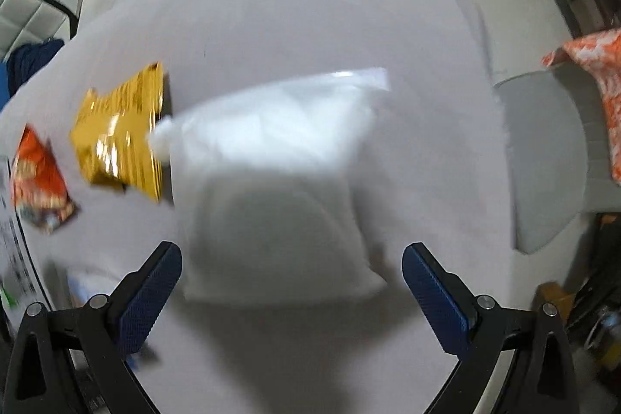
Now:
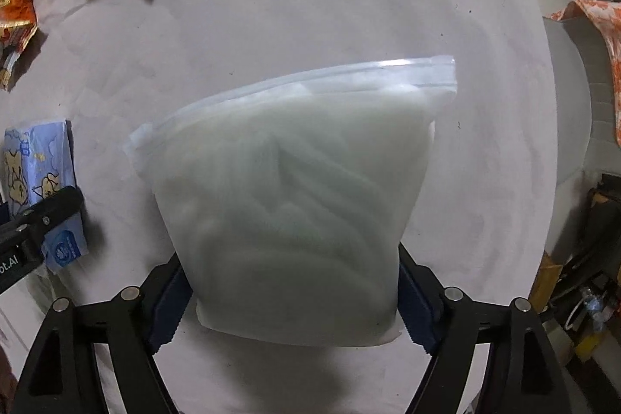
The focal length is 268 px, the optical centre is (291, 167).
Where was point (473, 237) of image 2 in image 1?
hidden
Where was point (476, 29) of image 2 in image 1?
[476, 211]
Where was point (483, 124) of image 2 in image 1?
[473, 278]
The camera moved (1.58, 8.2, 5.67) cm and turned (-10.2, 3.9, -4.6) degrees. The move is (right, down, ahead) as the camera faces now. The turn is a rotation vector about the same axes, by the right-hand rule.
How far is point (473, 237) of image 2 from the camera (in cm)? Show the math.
Same point in image 1: hidden, so can't triangulate
Depth ~ 11.7 cm
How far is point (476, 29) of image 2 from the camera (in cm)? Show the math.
Same point in image 1: (476, 211)
Lens distortion: too large to triangulate
Depth ~ 9.8 cm
